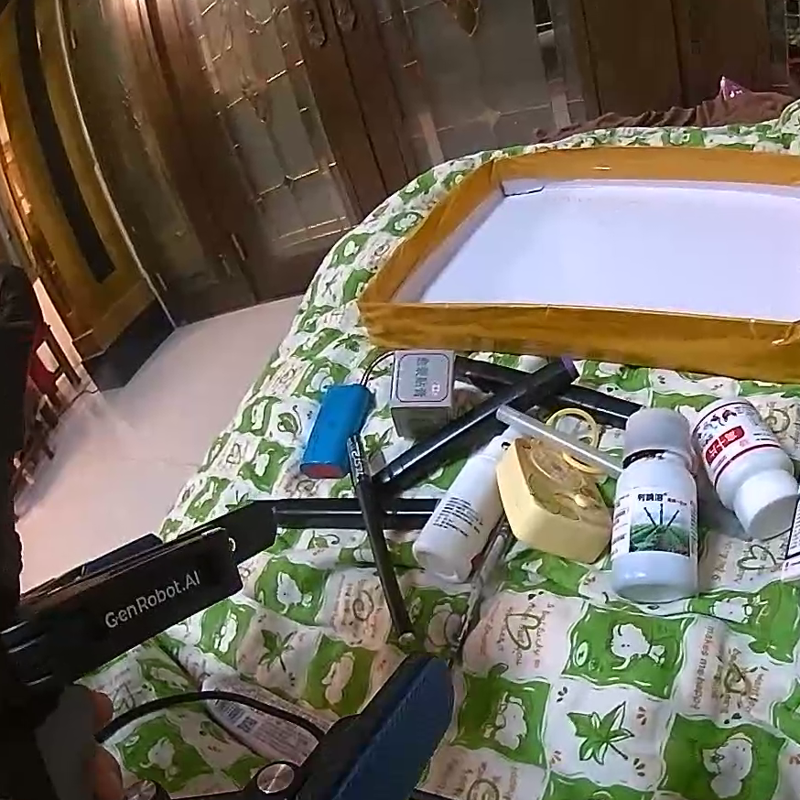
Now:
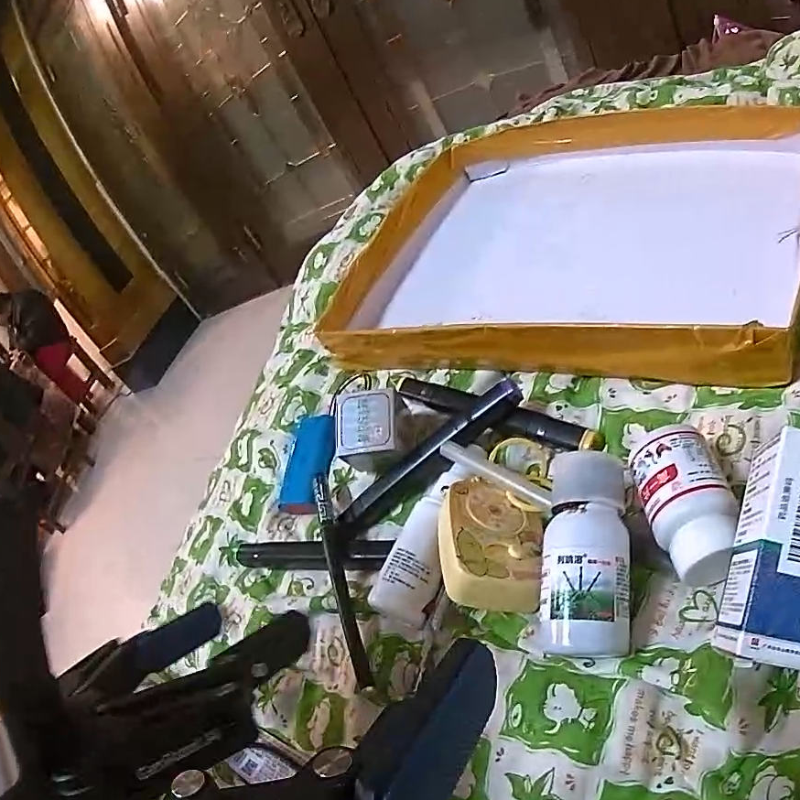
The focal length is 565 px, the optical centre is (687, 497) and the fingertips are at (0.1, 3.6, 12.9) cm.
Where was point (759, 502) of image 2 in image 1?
out of view
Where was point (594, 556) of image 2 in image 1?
[673, 495]
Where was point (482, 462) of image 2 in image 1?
[540, 426]
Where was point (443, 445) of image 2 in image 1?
[500, 409]
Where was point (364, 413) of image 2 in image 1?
[423, 369]
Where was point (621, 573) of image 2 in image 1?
[693, 516]
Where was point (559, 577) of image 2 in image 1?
[640, 512]
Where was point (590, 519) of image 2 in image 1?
[667, 465]
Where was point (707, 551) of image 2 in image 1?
[772, 499]
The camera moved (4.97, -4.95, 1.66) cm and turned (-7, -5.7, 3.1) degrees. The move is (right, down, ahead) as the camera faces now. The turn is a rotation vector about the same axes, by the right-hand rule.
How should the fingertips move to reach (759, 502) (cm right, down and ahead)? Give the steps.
Match in image 1: out of view, so can't triangulate
Depth by eye ~ 18.3 cm
Right of the camera = (x - centre x) * depth / focal length = (759 - 687) * 18.3 / 565 = 2.3 cm
Down from the camera = (y - centre y) * depth / focal length = (502 - 497) * 18.3 / 565 = 0.2 cm
From the fingertips = (right, down, depth) - fingertips = (2.3, 0.2, 18.3) - (0.1, 3.6, 12.9) = (2.2, -3.4, 5.4) cm
Is that point where the fingertips would close? no
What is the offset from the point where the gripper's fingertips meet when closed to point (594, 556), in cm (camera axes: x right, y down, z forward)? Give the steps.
Match in image 1: (673, 495)
Lens distortion: small
Without the rotation = (673, 495) rotated by (7, 5.7, -3.1) degrees = (727, 425)
Parallax in x = 727 - 594 = 133 px
Pixels from centre = 727 - 687 = 40 px
Depth = (focal length * move right - pixels from centre * move ahead) / parallax = (565 * 4.97 - 40 * 1.66) / 133 = (2808.05 - 66.4) / 133 = 2741.65 / 133 = 20.6 cm
Right of the camera = (x - centre x) * depth / focal length = (594 - 687) * 20.6 / 565 = -3.4 cm
Down from the camera = (y - centre y) * depth / focal length = (556 - 497) * 20.6 / 565 = 2.2 cm
From the fingertips = (right, down, depth) - fingertips = (-3.4, 2.2, 20.6) - (0.1, 3.6, 12.9) = (-3.5, -1.4, 7.7) cm
Is that point where the fingertips would close? no
